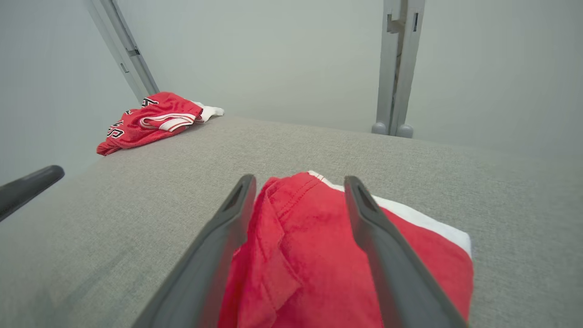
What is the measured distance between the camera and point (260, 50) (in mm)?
679

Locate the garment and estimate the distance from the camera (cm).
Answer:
(309, 255), 14.0 cm

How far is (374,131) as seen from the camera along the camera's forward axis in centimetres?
66.2

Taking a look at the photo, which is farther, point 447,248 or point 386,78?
point 386,78

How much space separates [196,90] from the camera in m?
0.925

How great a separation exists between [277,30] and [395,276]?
2.267 feet

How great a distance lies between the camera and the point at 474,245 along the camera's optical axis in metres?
0.189

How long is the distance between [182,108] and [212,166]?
234 mm

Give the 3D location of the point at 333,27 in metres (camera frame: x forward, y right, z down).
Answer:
(0.550, 0.106, -0.337)

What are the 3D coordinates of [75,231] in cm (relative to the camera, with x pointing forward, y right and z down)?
(29.5, -29.4, 9.3)

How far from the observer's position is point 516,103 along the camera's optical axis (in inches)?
18.31

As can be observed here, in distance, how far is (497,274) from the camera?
0.168m

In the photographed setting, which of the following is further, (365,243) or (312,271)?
(312,271)

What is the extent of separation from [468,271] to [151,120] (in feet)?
1.802

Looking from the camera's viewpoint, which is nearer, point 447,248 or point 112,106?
point 447,248

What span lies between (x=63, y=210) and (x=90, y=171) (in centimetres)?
10.9

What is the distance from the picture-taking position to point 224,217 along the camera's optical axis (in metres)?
0.080

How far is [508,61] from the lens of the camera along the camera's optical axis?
43.2 centimetres
